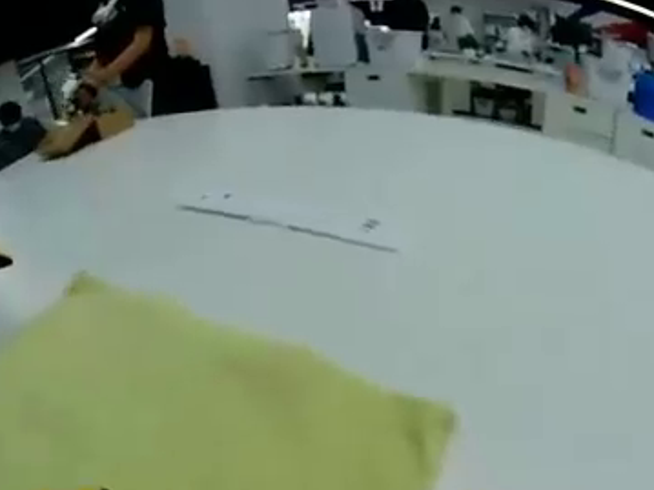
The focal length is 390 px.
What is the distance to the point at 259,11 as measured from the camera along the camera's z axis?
2686 millimetres

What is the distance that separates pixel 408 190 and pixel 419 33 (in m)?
2.121

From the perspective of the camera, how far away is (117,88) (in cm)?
129.9

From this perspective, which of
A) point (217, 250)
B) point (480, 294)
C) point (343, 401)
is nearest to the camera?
point (343, 401)

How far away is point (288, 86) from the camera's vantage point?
3.016m

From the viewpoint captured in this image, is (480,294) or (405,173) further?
(405,173)

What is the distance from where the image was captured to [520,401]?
8.09 inches

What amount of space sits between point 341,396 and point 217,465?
0.083 meters

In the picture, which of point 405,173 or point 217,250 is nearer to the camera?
point 217,250

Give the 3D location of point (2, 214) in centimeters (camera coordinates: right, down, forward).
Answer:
(-73.2, -11.4, 66.1)

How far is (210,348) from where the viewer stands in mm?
254

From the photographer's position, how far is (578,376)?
0.710 feet

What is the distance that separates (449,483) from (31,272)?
509 mm

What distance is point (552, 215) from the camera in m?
0.418

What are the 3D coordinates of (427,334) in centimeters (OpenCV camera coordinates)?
(7.2, 6.1, 26.2)

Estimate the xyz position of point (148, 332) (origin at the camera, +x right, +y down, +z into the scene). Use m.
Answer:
(-0.139, 0.066, 0.273)

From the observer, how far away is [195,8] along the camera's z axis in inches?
89.42

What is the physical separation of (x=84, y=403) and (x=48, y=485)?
2.65 inches

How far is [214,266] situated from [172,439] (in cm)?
19.1

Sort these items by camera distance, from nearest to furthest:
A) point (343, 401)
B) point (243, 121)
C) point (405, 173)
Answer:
point (343, 401) < point (405, 173) < point (243, 121)

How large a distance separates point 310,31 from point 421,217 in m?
2.240

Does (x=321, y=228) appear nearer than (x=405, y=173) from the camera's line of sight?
Yes

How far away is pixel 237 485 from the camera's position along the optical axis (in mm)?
163
